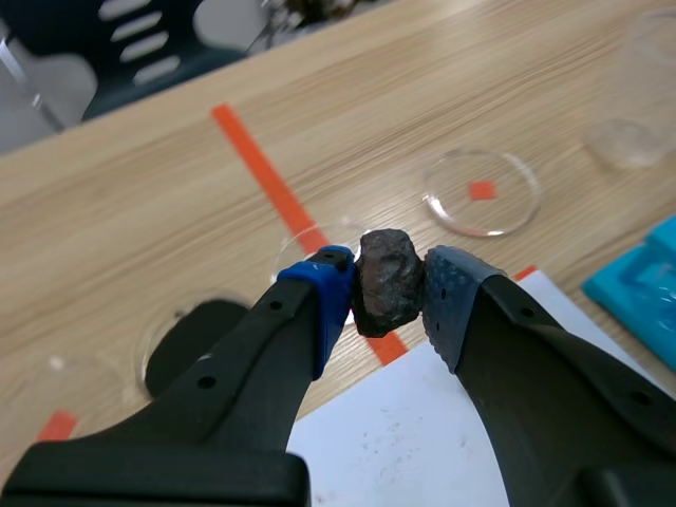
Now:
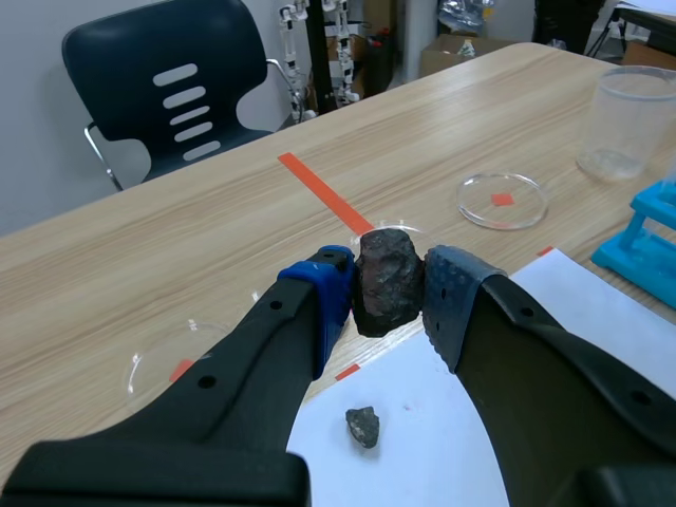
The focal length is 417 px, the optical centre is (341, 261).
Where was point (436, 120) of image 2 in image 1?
[415, 63]
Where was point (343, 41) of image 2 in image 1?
out of view
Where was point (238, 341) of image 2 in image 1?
on the gripper
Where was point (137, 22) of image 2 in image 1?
out of view
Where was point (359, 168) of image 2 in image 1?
[309, 132]
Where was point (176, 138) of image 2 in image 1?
[122, 58]
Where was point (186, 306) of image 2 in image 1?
[72, 330]
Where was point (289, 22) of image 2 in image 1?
out of view
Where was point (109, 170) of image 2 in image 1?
[37, 97]
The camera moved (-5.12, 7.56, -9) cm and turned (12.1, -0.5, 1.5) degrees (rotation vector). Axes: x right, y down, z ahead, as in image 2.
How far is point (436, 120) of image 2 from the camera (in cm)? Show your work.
In image 1: (415, 63)
Lens distortion: small
With the camera's turn undone = (415, 63) rotated by (-12.1, 0.5, -1.5) degrees = (410, 160)
Parallax in y = 160 - 120 = 40 px
Pixels from centre = 160 - 261 = -101 px
Depth = (focal length * move down - pixels from centre * move ahead) / parallax = (417 * 7.56 - (-101) * (-9)) / 40 = (3152.52 - 909) / 40 = 2243.52 / 40 = 56.1 cm
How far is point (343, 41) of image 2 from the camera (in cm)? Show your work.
In image 1: out of view, so can't triangulate
Depth by eye ≈ 187.4 cm
